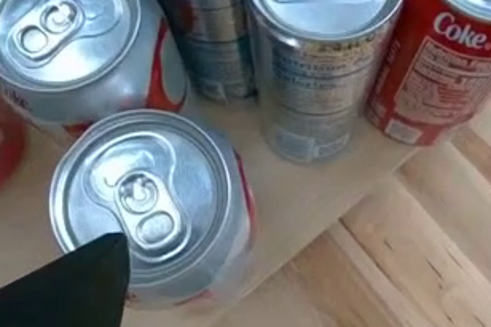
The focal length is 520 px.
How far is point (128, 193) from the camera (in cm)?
15.5
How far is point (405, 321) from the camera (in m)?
0.303
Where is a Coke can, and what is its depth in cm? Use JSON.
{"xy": [150, 184], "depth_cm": 15.6}
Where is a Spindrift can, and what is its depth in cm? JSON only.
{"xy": [78, 47], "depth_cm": 17.0}
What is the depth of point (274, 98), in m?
0.214
